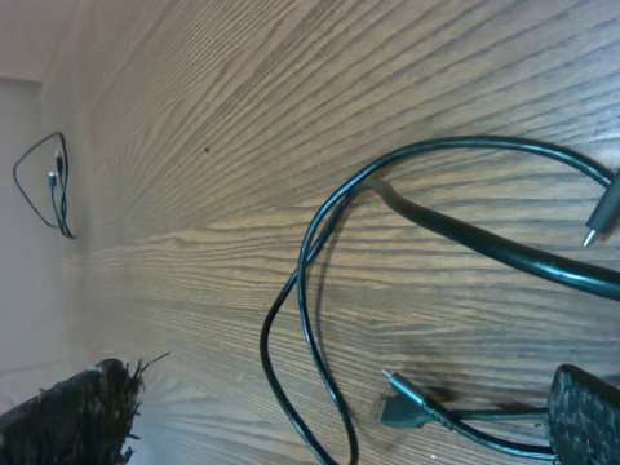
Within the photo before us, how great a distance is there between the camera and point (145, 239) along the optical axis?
1.710ft

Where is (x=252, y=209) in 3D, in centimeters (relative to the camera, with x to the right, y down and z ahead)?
(-4.2, -1.7, 32.1)

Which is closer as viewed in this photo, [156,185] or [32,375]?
[156,185]

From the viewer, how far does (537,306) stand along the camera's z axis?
0.522 feet

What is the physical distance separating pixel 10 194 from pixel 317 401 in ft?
3.13

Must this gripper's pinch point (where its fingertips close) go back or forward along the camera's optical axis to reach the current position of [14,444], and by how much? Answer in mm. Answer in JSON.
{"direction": "back", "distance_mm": 30}

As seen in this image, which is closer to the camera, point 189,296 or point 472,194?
point 472,194

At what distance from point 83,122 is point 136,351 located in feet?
1.24

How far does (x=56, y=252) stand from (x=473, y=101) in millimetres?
1045

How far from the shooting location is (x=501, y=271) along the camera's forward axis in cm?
17.0

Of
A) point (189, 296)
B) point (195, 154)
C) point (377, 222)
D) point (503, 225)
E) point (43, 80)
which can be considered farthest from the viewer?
point (43, 80)

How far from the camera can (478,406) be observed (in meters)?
0.18

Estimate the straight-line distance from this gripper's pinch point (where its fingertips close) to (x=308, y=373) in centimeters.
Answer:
20.2

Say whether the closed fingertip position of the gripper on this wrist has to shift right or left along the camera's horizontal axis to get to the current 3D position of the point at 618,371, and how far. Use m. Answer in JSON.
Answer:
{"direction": "right", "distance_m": 0.101}

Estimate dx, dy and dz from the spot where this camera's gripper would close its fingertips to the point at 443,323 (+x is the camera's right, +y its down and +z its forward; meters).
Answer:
(0.056, 0.009, 0.101)

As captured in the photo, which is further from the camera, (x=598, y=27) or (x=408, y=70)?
(x=408, y=70)

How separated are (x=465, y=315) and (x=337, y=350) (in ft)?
0.32

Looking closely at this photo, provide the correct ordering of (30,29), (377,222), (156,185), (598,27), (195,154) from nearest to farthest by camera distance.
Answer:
(598,27) → (377,222) → (195,154) → (156,185) → (30,29)

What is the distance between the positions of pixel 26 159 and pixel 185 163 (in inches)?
30.18

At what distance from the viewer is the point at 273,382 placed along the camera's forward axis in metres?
0.30

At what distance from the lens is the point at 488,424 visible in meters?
0.18

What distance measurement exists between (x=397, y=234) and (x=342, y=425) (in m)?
0.13

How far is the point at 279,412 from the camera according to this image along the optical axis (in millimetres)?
322

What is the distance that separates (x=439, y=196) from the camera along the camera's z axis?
190mm

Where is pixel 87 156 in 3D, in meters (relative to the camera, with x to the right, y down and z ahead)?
(-0.358, -0.122, 0.709)

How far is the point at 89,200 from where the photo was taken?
724 mm

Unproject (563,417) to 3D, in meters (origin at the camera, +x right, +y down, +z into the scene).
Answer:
(0.054, 0.039, 0.084)
